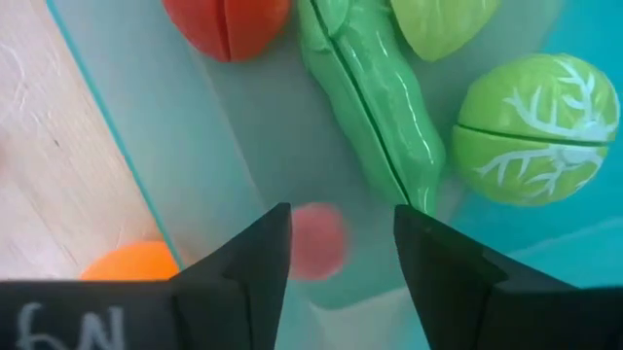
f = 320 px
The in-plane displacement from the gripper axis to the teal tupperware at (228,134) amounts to 47 mm left and 23 mm up.
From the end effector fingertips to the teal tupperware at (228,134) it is 65 mm.
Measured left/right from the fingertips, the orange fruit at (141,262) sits 75 mm left.
